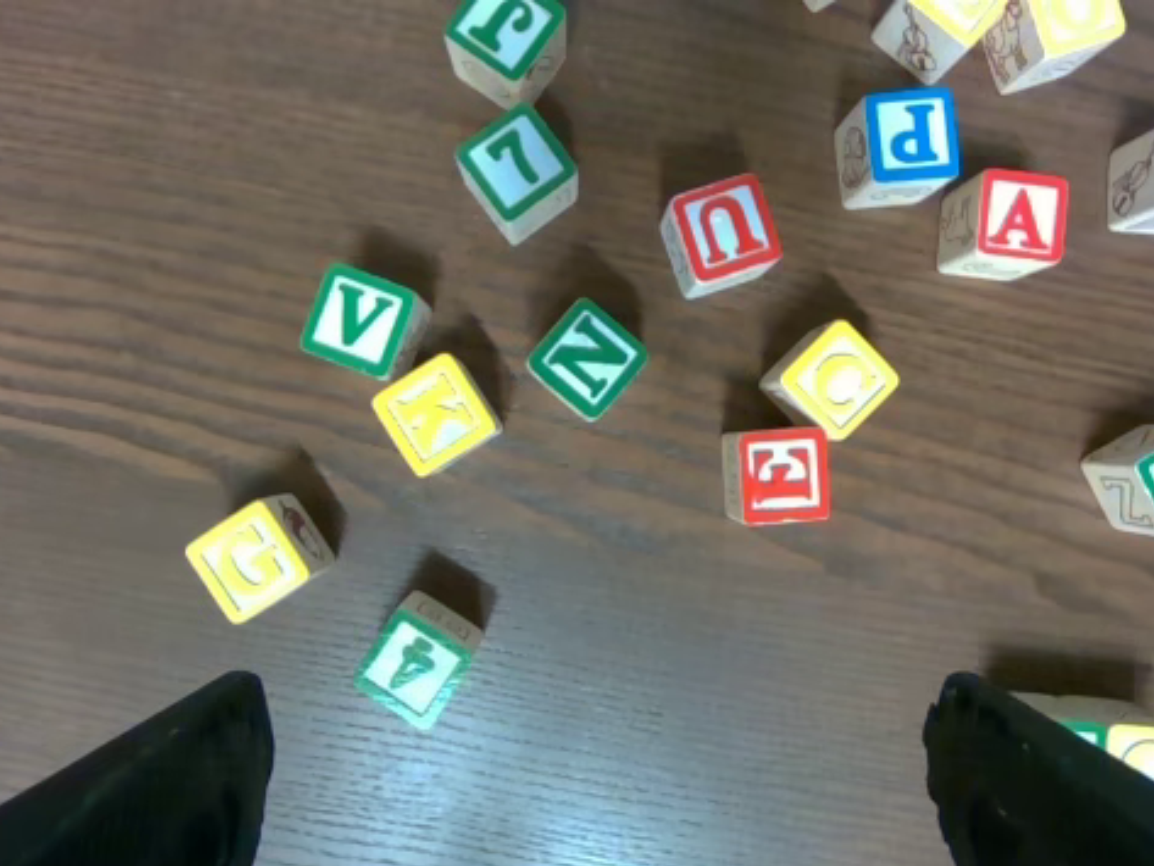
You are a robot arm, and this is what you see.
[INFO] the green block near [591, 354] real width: 30 millimetres
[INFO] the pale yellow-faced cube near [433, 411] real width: 30 millimetres
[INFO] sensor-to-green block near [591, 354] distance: 256 millimetres
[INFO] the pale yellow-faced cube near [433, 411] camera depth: 254 millimetres
